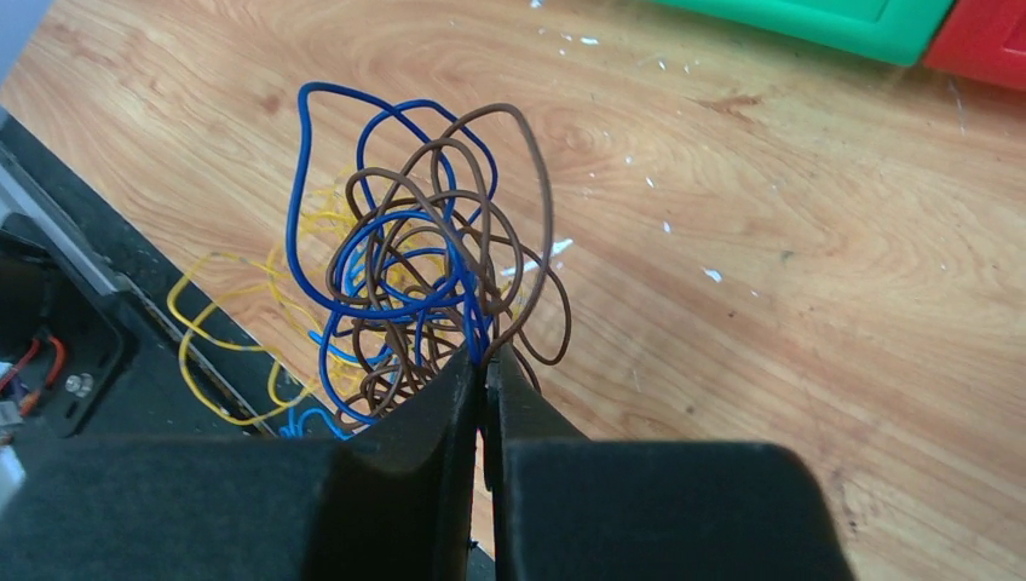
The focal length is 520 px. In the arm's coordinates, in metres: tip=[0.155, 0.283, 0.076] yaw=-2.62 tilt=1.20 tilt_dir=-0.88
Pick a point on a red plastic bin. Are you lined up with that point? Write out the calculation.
Red plastic bin: at (978, 51)
Where the gripper would land, going straight down: (556, 382)
Offset right in the image ≈ 0.142 m
Offset up in the image ≈ 0.086 m
Image right, in the arm's axes = (cos(yaw), sin(yaw)) = (cos(-2.62), sin(-2.62)) = (-0.867, -0.498)
Image up, in the arm's axes = (-sin(yaw), cos(yaw)) = (0.498, -0.867)
Move = offset right · image right + offset up · image up = 0.142 · (-0.867, -0.498) + 0.086 · (0.498, -0.867) = (-0.080, -0.145) m
Target = tip + move = (0.155, 0.283) + (-0.080, -0.145) = (0.075, 0.138) m
Length of the move = √((-0.080)² + (-0.145)²) = 0.166 m
Lined up (within 0.02 m)? 0.166 ≥ 0.02, so no
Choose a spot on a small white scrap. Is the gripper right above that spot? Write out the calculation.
Small white scrap: at (560, 245)
Where the gripper would land, going straight down: (556, 382)
Offset right in the image ≈ 0.004 m
Offset up in the image ≈ 0.058 m
Image right, in the arm's axes = (cos(yaw), sin(yaw)) = (cos(-2.62), sin(-2.62)) = (-0.867, -0.498)
Image up, in the arm's axes = (-sin(yaw), cos(yaw)) = (0.498, -0.867)
Move = offset right · image right + offset up · image up = 0.004 · (-0.867, -0.498) + 0.058 · (0.498, -0.867) = (0.025, -0.052) m
Target = tip + move = (0.155, 0.283) + (0.025, -0.052) = (0.180, 0.231) m
Length of the move = √(0.025² + (-0.052)²) = 0.058 m
Lined up (within 0.02 m)? 0.058 ≥ 0.02, so no
